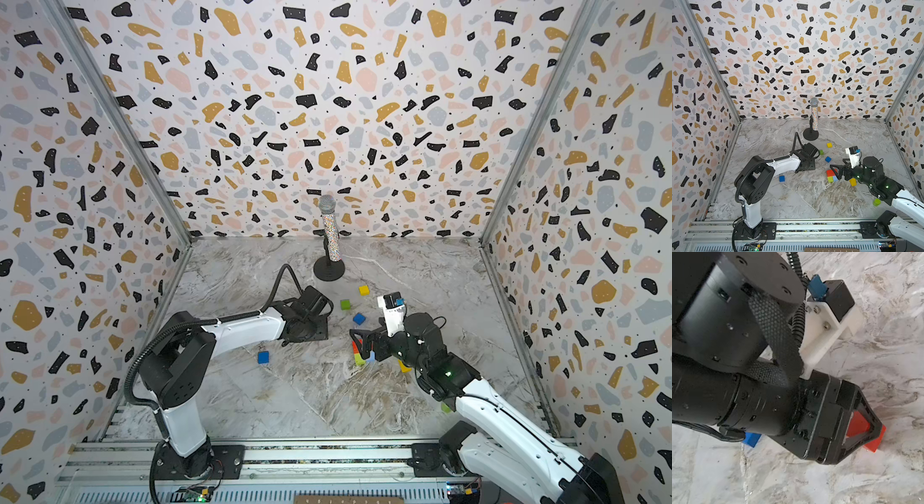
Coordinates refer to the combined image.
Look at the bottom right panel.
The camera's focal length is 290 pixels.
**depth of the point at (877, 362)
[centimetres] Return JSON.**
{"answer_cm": 38.5}

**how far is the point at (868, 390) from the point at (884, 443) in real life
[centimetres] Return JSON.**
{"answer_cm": 7.5}

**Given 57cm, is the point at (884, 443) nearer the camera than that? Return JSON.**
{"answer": true}

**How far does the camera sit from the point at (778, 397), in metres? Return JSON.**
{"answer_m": 0.234}

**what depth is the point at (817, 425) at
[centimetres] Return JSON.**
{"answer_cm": 23.3}

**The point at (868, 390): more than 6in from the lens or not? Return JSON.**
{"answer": true}

